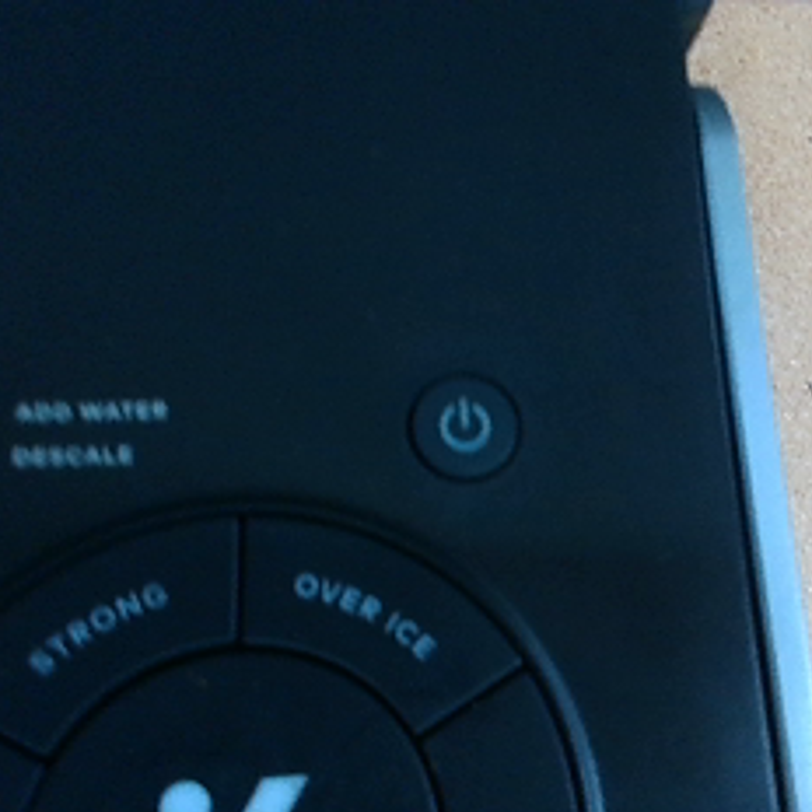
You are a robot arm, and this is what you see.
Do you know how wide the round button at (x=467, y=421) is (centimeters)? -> roughly 1 cm
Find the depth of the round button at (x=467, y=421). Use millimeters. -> roughly 116 mm
